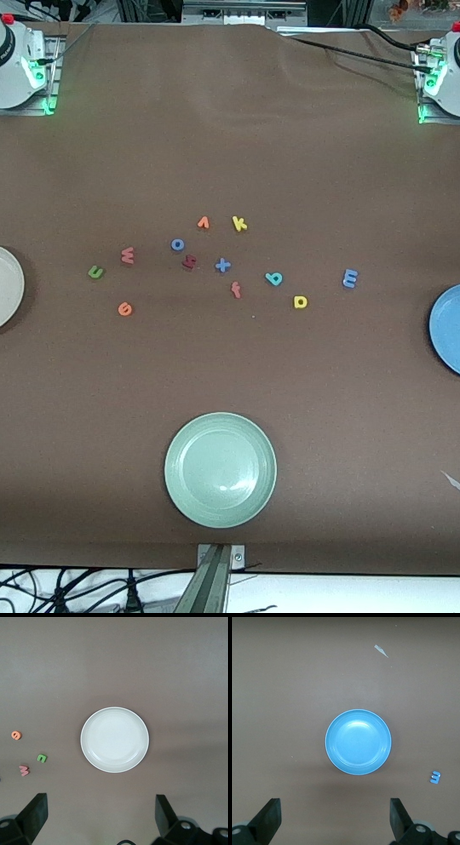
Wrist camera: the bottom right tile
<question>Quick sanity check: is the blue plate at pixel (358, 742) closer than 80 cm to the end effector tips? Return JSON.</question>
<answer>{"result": true}</answer>
